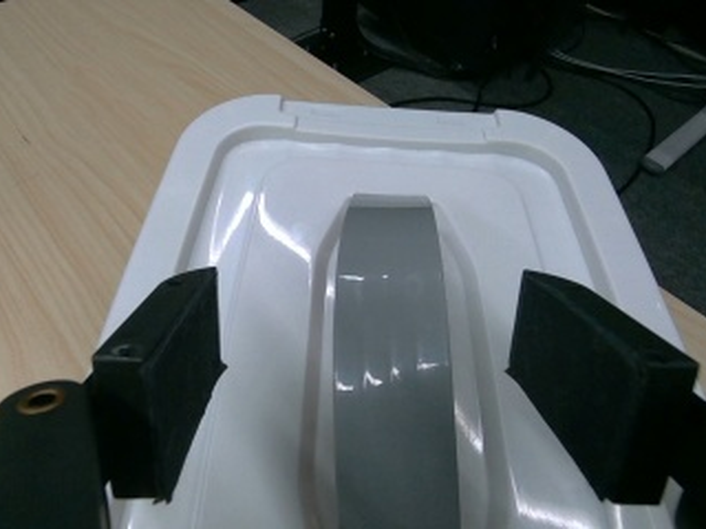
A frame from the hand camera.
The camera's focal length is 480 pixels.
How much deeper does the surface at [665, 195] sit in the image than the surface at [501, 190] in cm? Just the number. 123.8
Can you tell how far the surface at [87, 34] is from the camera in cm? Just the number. 45.4
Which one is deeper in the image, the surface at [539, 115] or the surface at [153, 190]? surface at [539, 115]
